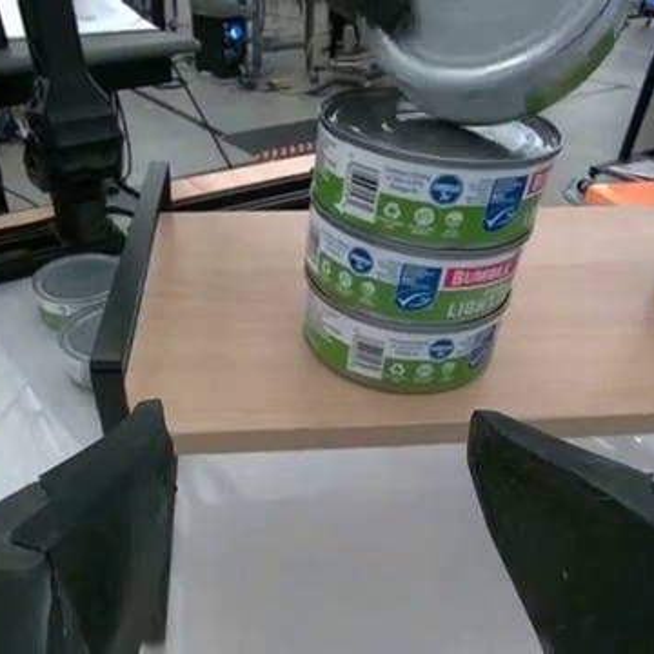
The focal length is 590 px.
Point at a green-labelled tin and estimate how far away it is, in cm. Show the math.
Location: (429, 182)
Opposite edges: (318, 151), (539, 192)
Span in pixels = √((539 − 318)² + (192 − 151)²) = 225 px
True span ≈ 7.6 cm
Depth = focal length × true span / span in pixels = 590 × 7.6 / 225 = 19.9 cm
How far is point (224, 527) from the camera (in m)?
0.362
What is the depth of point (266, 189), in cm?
76.6
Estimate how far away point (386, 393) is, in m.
0.236
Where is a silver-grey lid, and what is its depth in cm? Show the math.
Location: (371, 115)
Opposite edges: (328, 107), (554, 152)
Span in pixels = √((554 − 328)² + (152 − 107)²) = 230 px
True span ≈ 7.8 cm
Depth = focal length × true span / span in pixels = 590 × 7.8 / 230 = 20.0 cm
